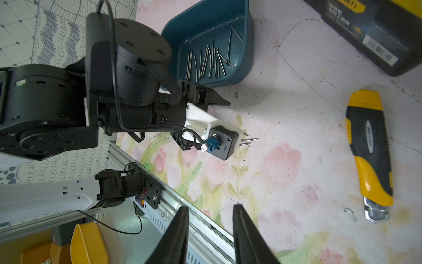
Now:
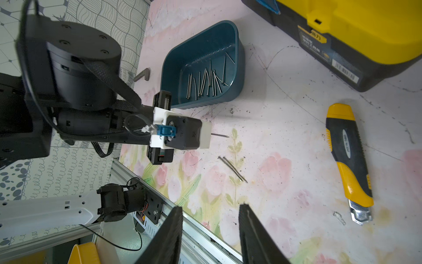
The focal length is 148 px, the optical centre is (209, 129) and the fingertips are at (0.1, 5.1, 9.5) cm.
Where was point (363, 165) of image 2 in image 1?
[386, 161]
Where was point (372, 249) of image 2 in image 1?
[384, 248]
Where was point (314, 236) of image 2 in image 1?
[321, 231]
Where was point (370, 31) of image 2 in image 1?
out of view
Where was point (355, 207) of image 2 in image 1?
[371, 205]
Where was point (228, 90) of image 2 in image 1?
[234, 72]
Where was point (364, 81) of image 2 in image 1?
[403, 63]
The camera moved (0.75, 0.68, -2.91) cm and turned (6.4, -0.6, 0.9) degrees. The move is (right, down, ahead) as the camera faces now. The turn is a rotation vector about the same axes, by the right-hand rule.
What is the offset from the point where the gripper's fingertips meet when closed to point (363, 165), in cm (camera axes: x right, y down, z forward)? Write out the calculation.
In image 1: (386, 161)
Lens distortion: small
Corrected for the turn = (386, 161) rotated by (-6.4, 0.6, -0.9) degrees = (396, 176)
Parallax in x = 396 - 363 = 33 px
Pixels from centre = 396 - 209 = 187 px
Depth = (focal length * move right - pixels from centre * move ahead) / parallax = (148 * 0.75 - 187 * (-2.91)) / 33 = (111 - (-544.17)) / 33 = 655.17 / 33 = 19.9 cm
Right of the camera: about 20.8 cm
Down from the camera: about 4.6 cm
Offset = (right, down, depth) - fingertips = (20.8, 4.6, 19.9) - (0.1, 5.1, 9.5) = (20.7, -0.5, 10.4) cm
Would closing now pinch that exact spot? no
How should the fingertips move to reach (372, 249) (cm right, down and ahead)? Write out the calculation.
In image 1: (384, 248)
Lens distortion: small
Corrected for the turn = (384, 248) rotated by (-6.4, 0.6, -0.9) degrees = (409, 277)
Parallax in x = 409 - 372 = 37 px
Pixels from centre = 409 - 209 = 200 px
Depth = (focal length * move right - pixels from centre * move ahead) / parallax = (148 * 0.75 - 200 * (-2.91)) / 37 = (111 - (-582)) / 37 = 693 / 37 = 18.7 cm
Right of the camera: about 20.7 cm
Down from the camera: about 14.3 cm
Offset = (right, down, depth) - fingertips = (20.7, 14.3, 18.7) - (0.1, 5.1, 9.5) = (20.6, 9.2, 9.2) cm
Would closing now pinch that exact spot? no
